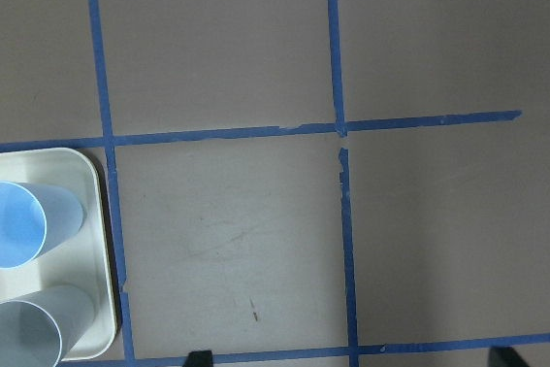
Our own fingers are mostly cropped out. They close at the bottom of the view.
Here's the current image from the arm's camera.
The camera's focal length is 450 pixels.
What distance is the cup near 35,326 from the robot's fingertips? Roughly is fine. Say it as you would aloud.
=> Forty-two centimetres.
